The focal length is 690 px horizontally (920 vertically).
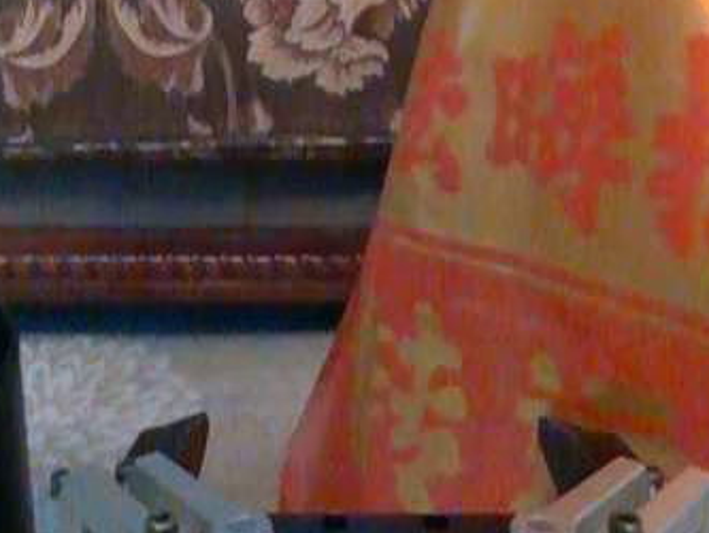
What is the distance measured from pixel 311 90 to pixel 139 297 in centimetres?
36.1

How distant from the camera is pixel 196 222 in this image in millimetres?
1024

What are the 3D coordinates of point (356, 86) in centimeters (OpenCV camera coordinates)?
(0.3, -17.7, 89.5)

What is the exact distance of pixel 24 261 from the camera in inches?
39.11

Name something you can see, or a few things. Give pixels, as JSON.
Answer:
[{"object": "bag", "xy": [707, 154]}]

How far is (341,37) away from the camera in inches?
34.94

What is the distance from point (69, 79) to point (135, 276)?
249mm

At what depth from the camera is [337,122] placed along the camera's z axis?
0.898 m

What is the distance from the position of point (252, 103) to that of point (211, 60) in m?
0.066

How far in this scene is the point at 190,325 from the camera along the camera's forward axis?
1.127 metres

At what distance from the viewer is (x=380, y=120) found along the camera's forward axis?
0.905 meters

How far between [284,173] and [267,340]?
20.9cm

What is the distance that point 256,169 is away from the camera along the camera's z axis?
1000 millimetres

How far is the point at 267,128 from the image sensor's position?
0.890m

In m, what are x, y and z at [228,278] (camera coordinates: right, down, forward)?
(-0.187, 0.012, 1.031)
